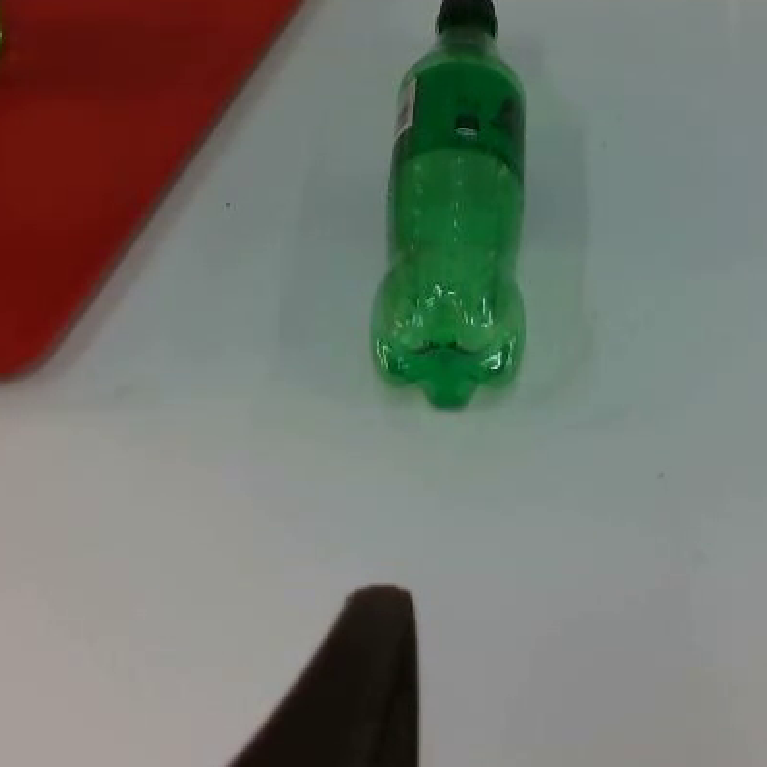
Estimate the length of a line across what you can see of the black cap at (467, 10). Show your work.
Physical size ≈ 2.7 cm
Edge pixels: (442, 9), (496, 13)
Size in the image = √((496 - 442)² + (13 - 9)²) = 54 px
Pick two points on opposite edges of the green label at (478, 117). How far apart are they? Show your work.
Physical size ≈ 5.4 cm
Edge pixels: (401, 109), (522, 122)
Size in the image = √((522 - 401)² + (122 - 109)²) = 122 px
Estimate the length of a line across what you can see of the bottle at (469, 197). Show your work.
Physical size ≈ 5.7 cm
Edge pixels: (390, 197), (523, 198)
Size in the image = √((523 - 390)² + (198 - 197)²) = 133 px
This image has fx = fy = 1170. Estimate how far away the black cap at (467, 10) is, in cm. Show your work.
Depth = focal length × physical size / size in the image = 1170 × 2.7 / 54 = 58.5 cm
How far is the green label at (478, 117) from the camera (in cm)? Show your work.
Depth = focal length × physical size / size in the image = 1170 × 5.4 / 122 = 51.8 cm
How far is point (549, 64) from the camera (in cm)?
63.0
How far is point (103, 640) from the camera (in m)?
0.42
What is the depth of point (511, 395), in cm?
48.7
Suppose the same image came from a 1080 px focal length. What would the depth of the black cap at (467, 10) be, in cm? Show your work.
Depth = focal length × physical size / size in the image = 1080 × 2.7 / 54 = 54.0 cm
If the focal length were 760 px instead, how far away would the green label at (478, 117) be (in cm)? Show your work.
Depth = focal length × physical size / size in the image = 760 × 5.4 / 122 = 33.6 cm
